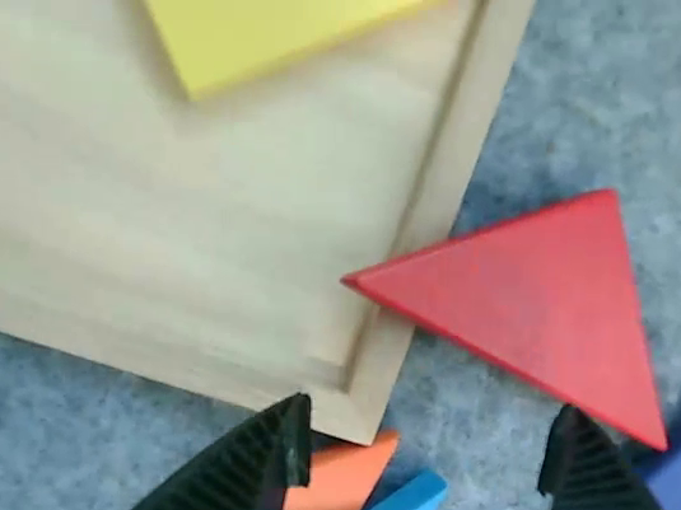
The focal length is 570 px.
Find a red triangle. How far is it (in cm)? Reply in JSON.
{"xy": [532, 291], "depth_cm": 12.7}
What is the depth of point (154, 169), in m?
0.126
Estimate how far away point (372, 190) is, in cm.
13.2
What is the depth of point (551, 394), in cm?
14.6
